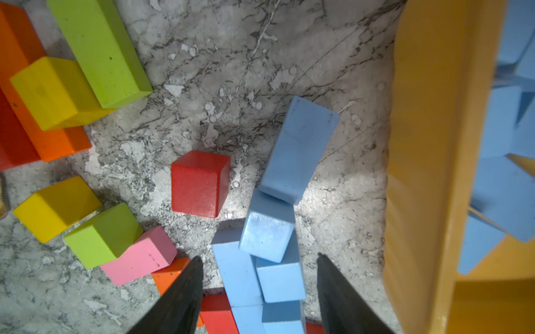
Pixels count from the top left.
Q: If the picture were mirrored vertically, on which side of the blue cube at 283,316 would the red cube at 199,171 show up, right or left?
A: left
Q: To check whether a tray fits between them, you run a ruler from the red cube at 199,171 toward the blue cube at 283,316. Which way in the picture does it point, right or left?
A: right
